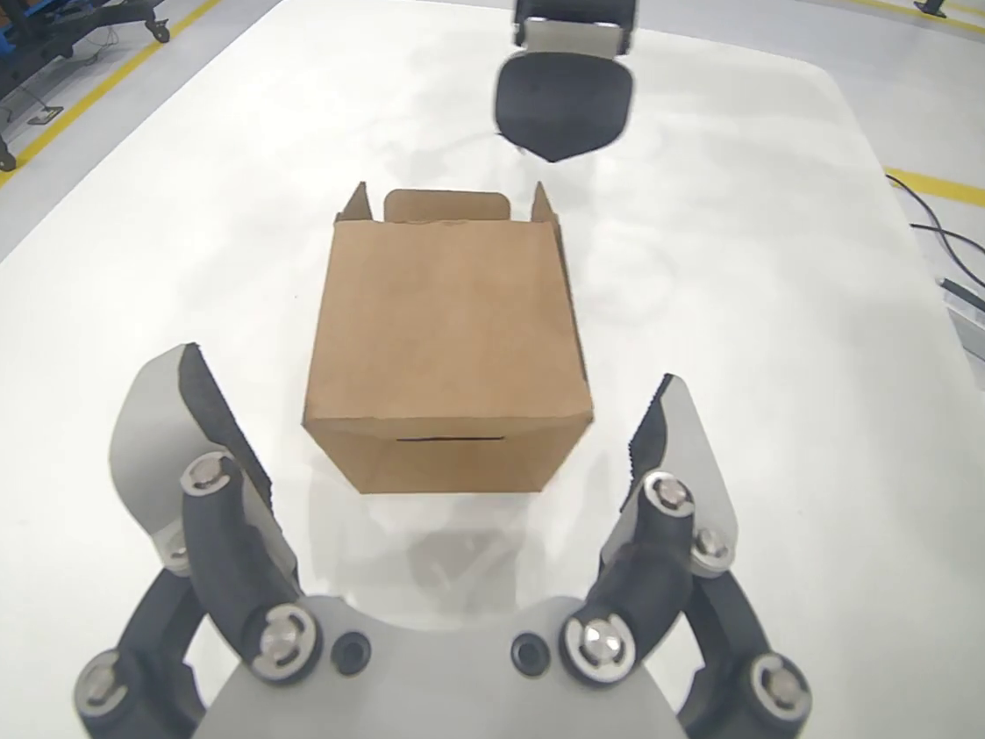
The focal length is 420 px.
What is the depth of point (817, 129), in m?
0.334
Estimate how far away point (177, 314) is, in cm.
23.4
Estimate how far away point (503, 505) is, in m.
0.180
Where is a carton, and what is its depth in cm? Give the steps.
Location: (446, 325)
Endpoints: (314, 338), (579, 340)
Apparent size = √((579 − 314)² + (340 − 338)²) = 265 px
Physical size ≈ 8.0 cm
Depth = focal length × physical size / apparent size = 420 × 8.0 / 265 = 12.7 cm
